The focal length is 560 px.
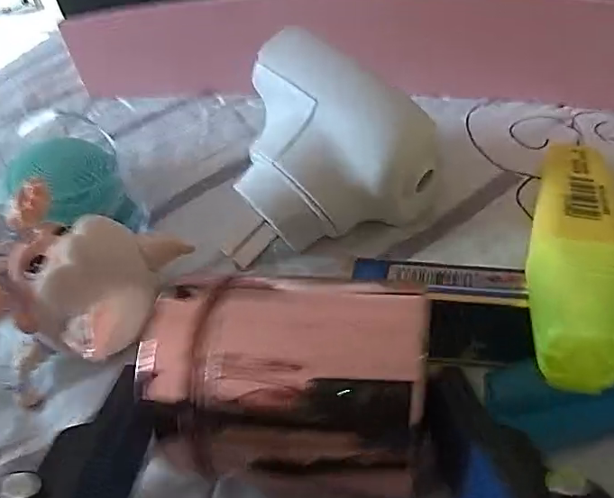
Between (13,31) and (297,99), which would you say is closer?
(297,99)

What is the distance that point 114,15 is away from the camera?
218 millimetres

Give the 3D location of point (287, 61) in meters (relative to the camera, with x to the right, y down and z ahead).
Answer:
(-0.005, -0.052, 0.150)

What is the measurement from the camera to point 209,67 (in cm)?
22.8

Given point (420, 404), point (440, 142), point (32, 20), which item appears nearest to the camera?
point (420, 404)

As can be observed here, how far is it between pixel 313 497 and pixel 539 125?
15.0 centimetres

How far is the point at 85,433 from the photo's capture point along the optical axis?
8.7cm

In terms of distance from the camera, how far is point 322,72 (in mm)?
145

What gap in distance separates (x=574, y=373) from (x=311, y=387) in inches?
1.89

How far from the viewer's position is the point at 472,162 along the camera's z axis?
18.0 cm

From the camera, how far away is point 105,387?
0.461 feet

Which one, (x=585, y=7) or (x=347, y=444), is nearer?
(x=347, y=444)

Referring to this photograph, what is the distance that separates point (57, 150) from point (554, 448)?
17.6 centimetres

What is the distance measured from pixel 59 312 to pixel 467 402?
9.7 centimetres

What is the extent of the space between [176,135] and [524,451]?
179 mm

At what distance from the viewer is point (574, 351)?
0.297 ft

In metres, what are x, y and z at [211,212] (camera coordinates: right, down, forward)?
(-0.032, -0.012, 0.183)

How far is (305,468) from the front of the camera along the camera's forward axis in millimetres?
100

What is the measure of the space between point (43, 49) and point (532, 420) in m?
0.34

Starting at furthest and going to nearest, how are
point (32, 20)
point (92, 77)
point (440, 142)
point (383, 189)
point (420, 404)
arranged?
point (32, 20) → point (92, 77) → point (440, 142) → point (383, 189) → point (420, 404)

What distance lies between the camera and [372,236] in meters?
0.17

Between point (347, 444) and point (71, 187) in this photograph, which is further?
point (71, 187)

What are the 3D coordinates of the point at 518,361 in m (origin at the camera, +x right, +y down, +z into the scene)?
(0.047, 0.025, 0.116)
